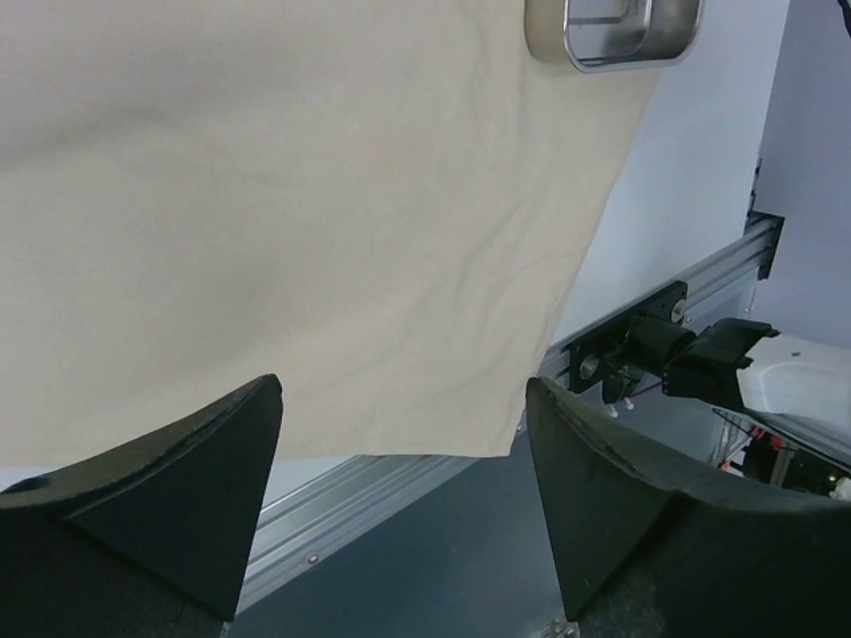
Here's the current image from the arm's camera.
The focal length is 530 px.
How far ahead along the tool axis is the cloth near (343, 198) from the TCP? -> 19.7 centimetres
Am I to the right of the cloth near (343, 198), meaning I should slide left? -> yes
